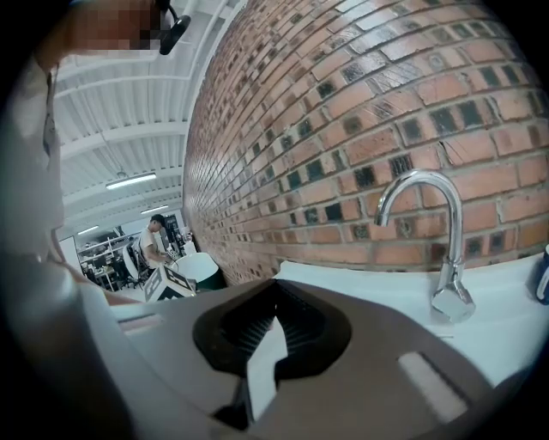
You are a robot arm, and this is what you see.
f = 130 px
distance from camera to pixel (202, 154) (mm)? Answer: Approximately 1086 mm.
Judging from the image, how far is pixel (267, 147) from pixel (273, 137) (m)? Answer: Close to 0.05 m.
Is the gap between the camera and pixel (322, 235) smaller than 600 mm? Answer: yes
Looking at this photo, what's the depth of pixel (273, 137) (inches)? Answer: 16 in, roughly.
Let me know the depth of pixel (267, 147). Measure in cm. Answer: Roughly 44 cm.
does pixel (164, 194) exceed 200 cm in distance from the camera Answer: yes
